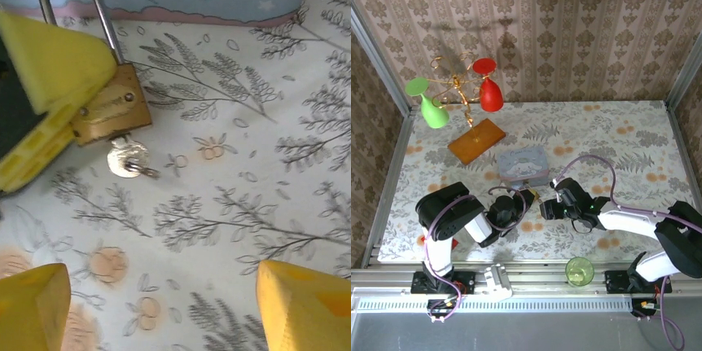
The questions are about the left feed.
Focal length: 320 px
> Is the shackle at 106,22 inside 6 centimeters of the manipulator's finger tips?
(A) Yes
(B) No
B
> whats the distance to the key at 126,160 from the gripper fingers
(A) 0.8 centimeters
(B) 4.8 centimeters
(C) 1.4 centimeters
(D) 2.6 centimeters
B
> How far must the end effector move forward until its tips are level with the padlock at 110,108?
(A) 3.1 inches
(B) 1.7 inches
B
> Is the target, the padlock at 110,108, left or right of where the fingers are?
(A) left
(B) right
A
